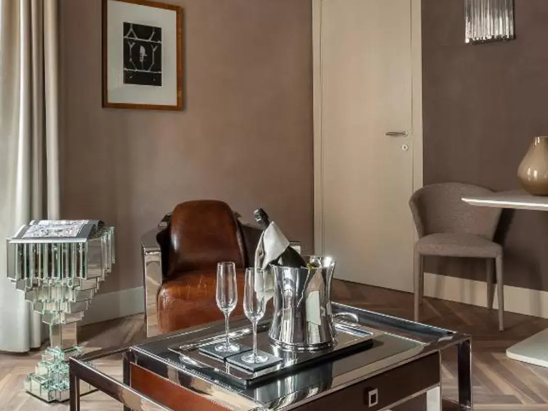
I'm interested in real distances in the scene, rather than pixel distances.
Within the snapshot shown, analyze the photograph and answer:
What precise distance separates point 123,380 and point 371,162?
3233 millimetres

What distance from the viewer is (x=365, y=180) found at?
488 centimetres

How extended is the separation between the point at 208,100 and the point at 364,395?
2.97 m

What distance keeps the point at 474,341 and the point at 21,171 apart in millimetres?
2468

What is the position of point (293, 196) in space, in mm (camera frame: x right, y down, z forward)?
(136, -82, 5056)

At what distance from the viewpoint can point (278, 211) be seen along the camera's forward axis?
4943mm

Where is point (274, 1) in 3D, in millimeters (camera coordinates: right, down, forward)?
(-1, -1491, 4769)

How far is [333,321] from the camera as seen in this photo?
7.20 ft

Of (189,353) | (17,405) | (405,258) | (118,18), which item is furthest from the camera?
(405,258)

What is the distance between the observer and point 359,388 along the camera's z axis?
5.67 feet

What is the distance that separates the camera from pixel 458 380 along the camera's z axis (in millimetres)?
2073

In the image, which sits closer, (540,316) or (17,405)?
(17,405)

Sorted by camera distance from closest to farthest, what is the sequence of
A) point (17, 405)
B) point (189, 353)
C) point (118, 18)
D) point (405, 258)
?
point (189, 353) < point (17, 405) < point (118, 18) < point (405, 258)

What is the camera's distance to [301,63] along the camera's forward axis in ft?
16.4

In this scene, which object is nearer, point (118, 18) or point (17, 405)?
point (17, 405)

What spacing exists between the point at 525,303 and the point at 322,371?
9.27 ft

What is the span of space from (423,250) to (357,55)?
1621 millimetres

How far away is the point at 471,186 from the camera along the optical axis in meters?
4.21

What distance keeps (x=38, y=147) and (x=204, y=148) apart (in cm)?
129

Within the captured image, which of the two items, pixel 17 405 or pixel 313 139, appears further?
pixel 313 139

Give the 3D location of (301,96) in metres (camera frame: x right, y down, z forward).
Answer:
(0.20, -0.83, 5.05)

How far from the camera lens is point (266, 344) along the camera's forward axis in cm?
197

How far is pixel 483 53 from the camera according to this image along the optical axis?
13.9ft
